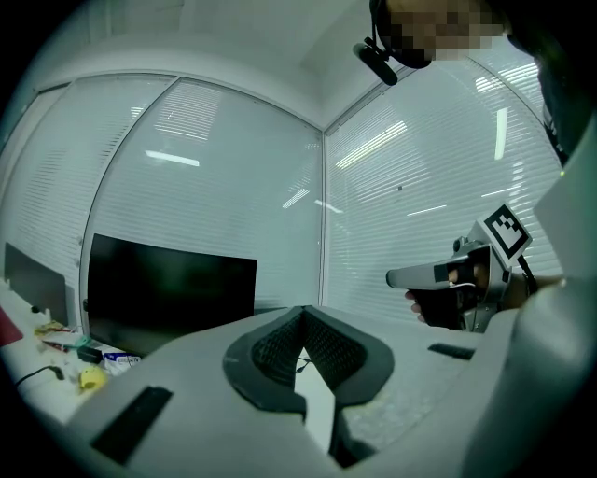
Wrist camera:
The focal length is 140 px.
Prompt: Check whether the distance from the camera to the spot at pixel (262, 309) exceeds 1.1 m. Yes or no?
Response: no

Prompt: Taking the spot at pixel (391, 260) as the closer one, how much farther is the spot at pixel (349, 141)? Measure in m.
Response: ~0.288 m

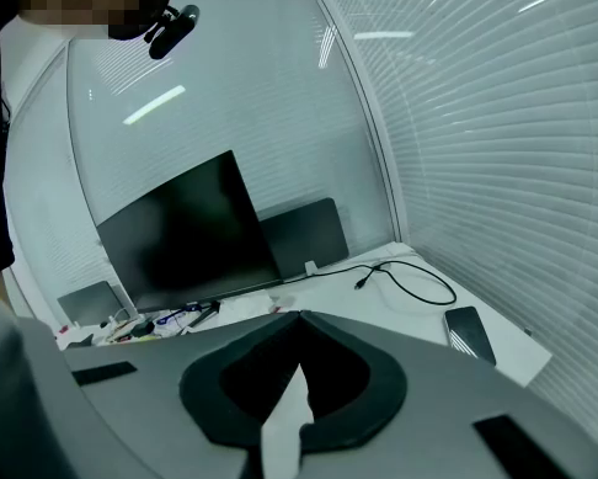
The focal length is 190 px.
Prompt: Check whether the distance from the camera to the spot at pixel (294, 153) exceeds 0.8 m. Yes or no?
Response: no

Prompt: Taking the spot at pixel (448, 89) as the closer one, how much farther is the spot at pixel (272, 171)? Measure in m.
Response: ~0.368 m

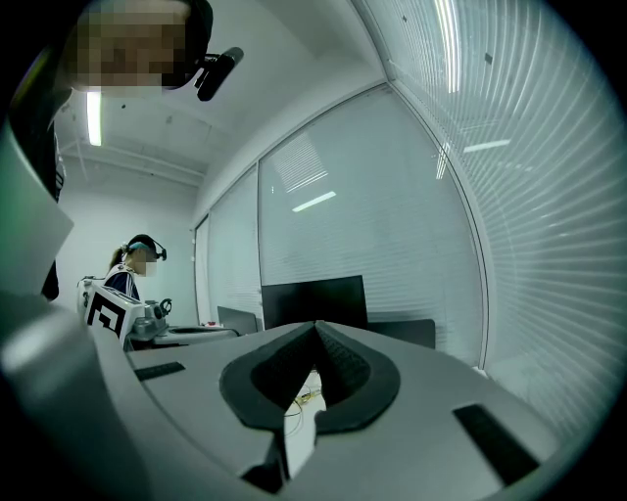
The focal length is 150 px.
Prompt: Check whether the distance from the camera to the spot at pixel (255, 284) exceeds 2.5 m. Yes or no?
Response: no

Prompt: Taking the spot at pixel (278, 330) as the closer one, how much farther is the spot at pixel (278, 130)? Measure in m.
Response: ~1.358 m

